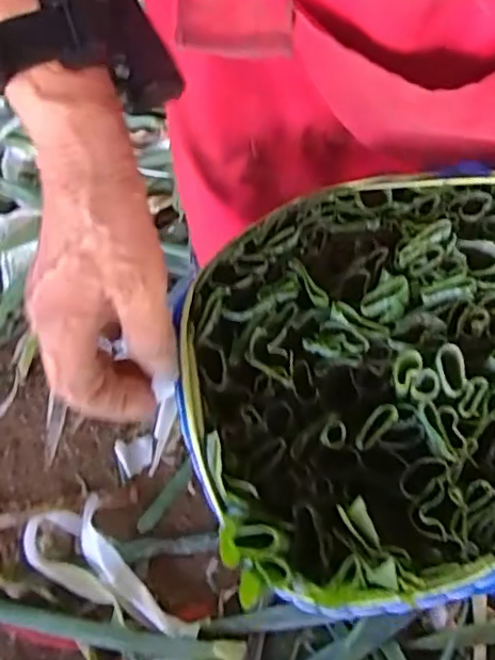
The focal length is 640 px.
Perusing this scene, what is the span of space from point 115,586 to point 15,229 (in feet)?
1.95

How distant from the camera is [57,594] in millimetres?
948

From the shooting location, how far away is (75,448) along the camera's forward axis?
104.0 centimetres

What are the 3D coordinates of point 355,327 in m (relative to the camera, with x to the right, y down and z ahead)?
(0.066, -0.001, 0.379)

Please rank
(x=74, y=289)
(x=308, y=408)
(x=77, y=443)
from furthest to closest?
(x=77, y=443) > (x=308, y=408) > (x=74, y=289)

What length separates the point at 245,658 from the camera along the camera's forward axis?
0.86 m

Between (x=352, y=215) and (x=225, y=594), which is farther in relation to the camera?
(x=225, y=594)

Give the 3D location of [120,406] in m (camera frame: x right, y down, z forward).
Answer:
(-0.067, 0.041, 0.359)

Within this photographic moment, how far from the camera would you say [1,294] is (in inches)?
44.83

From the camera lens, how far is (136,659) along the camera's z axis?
895mm

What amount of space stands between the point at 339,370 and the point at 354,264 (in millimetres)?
68

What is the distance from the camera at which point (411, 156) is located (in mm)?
428

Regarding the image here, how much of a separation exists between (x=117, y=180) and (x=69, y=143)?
0.03 metres

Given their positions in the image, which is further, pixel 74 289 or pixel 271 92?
pixel 271 92

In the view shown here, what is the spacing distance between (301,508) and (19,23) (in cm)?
26.7

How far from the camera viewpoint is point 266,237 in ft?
1.33

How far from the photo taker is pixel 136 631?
2.982ft

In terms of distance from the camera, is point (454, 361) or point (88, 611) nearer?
point (454, 361)

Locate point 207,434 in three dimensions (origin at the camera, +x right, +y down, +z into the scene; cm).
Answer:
(-2.1, 5.8, 36.4)

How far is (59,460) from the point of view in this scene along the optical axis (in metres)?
1.04

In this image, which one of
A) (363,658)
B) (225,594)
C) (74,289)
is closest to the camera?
(74,289)

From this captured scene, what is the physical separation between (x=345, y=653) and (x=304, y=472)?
0.56m

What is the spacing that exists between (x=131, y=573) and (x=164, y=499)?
111mm
